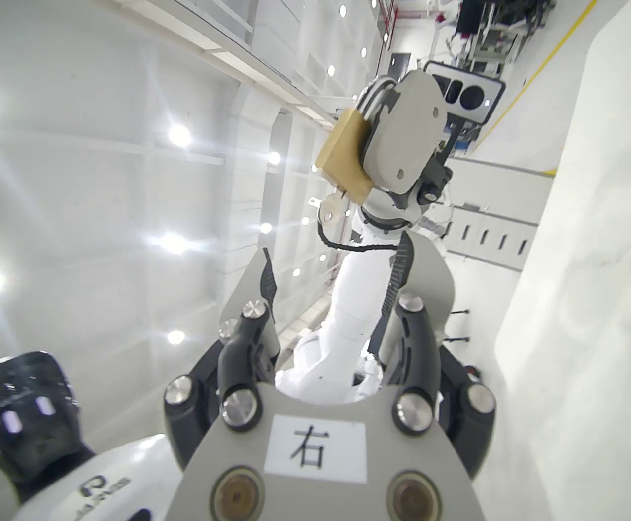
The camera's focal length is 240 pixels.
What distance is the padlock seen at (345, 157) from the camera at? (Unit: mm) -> About 123 millimetres.
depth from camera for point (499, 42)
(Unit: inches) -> About 144.3 inches.
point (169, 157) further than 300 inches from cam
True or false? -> False.
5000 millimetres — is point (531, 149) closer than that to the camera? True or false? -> True.
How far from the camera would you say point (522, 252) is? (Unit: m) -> About 1.635 metres.
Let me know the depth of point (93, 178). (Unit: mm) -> About 2771 millimetres.
